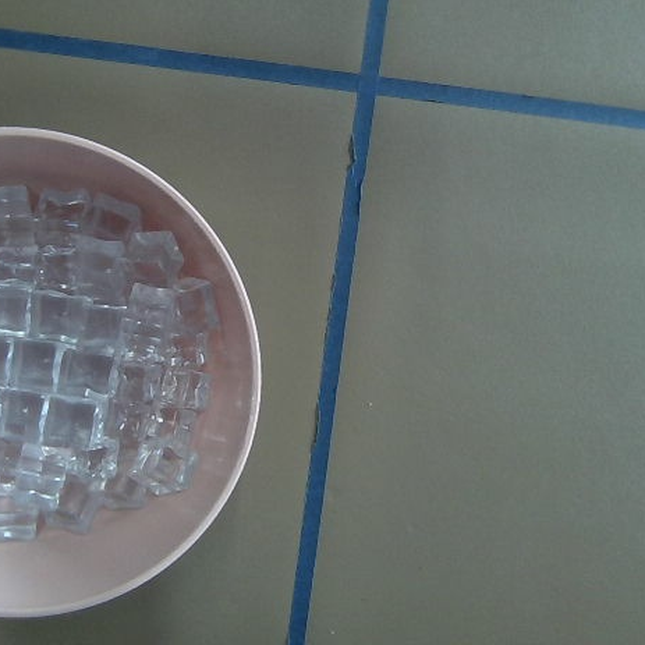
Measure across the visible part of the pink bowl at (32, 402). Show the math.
Physical span: about 20.5 cm
Edge pixels: (32, 130), (32, 615)
Span in pixels = 615 - 130 = 485 px
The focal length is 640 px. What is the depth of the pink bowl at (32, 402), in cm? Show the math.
Depth = focal length * physical span / span in pixels = 640 * 20.5 / 485 = 27.1 cm
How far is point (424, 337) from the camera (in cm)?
36.5
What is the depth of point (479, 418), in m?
0.368
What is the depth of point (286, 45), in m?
0.354
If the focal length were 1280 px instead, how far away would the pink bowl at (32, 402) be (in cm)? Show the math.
Depth = focal length * physical span / span in pixels = 1280 * 20.5 / 485 = 54.1 cm
